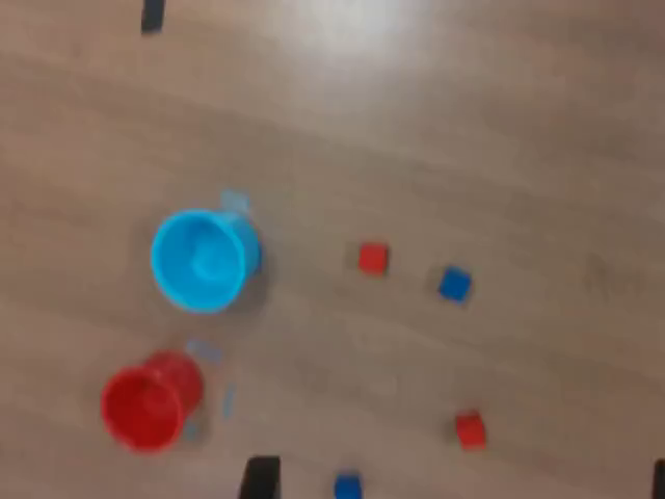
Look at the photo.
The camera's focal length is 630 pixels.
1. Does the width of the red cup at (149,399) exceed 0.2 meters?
No.
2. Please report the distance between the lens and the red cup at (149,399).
About 750 millimeters.
